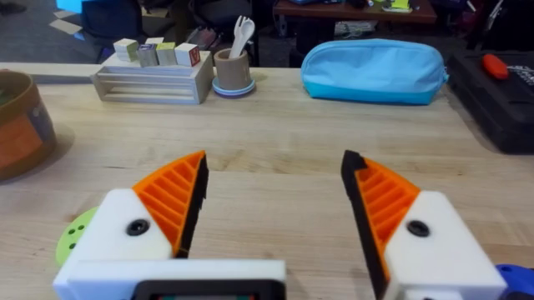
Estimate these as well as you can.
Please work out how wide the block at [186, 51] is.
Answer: 1.5 inches
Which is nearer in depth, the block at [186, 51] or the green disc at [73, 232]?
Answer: the green disc
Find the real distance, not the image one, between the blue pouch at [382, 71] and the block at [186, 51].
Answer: 13.0 inches
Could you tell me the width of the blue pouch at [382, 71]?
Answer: 4.0 inches
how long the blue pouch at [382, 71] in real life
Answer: 9.4 inches
